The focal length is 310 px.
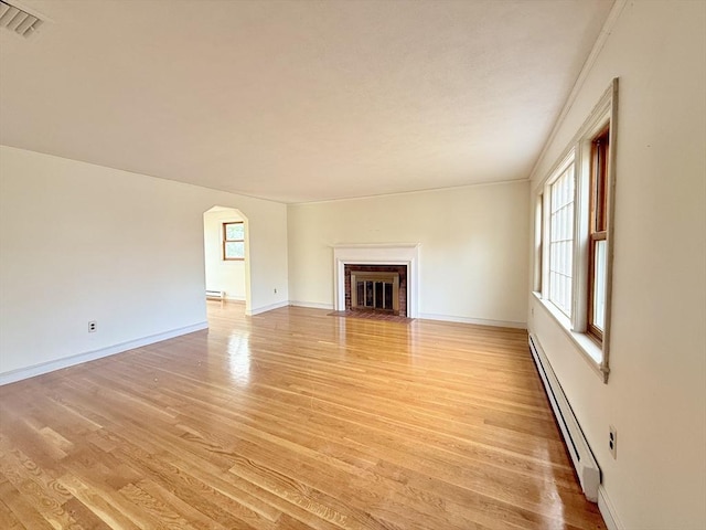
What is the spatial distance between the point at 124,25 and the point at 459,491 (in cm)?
286

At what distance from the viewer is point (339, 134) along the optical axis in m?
2.76

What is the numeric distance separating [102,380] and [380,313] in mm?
4223

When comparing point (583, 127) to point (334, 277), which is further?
point (334, 277)

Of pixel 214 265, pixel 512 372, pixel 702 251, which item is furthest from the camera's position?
pixel 214 265

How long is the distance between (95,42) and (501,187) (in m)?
5.00

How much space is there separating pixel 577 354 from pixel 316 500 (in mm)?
1840

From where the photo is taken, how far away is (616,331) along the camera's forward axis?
1.40 metres

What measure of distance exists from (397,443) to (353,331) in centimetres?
279

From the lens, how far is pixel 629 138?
130 cm

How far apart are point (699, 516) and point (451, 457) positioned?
123 centimetres

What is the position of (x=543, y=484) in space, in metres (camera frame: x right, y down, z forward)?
(1.05, 1.21, 1.69)

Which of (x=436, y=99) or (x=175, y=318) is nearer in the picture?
(x=436, y=99)

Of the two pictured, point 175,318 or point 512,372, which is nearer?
point 512,372

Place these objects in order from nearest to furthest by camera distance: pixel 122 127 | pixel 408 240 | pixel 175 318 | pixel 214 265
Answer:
pixel 122 127
pixel 175 318
pixel 408 240
pixel 214 265

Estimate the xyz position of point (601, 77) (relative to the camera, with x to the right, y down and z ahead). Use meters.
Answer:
(1.32, -0.99, 1.62)

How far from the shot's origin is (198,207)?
16.3ft

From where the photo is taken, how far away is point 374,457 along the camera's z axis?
1936 mm

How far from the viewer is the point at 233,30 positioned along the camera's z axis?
1.46 m

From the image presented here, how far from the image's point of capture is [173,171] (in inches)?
158

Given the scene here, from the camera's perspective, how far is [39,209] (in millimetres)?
3299

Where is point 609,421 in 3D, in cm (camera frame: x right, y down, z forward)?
(124, 76, 148)

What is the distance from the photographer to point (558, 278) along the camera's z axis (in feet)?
10.2
